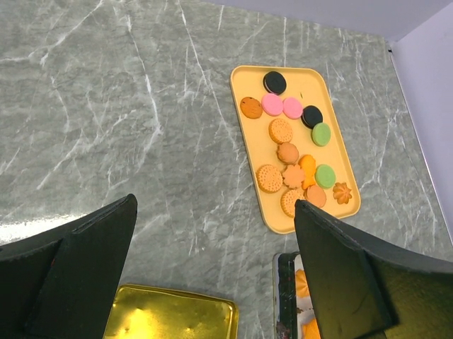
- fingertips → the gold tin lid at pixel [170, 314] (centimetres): 28.3
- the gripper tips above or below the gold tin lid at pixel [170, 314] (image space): above
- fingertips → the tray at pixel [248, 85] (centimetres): 40.5
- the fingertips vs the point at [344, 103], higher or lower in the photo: lower
